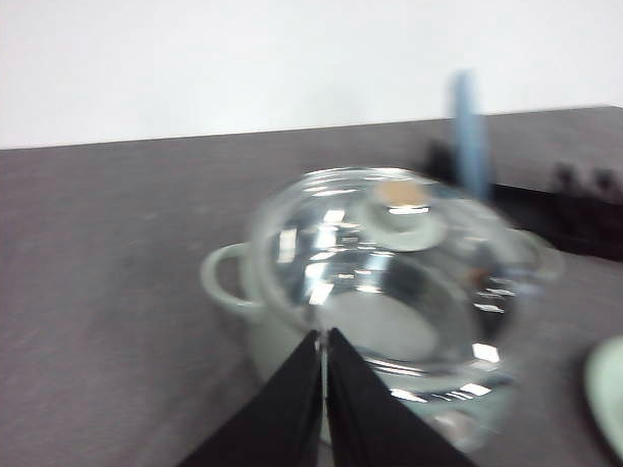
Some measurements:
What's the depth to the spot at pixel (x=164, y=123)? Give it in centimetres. approximately 77 centimetres
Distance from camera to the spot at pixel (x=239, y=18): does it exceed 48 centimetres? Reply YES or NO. YES
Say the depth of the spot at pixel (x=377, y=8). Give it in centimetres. approximately 75 centimetres
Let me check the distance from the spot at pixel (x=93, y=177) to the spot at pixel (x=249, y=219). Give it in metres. approximately 0.24 metres
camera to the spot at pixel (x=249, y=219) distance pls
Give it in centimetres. approximately 64 centimetres
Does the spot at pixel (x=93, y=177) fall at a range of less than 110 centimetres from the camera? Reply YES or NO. YES
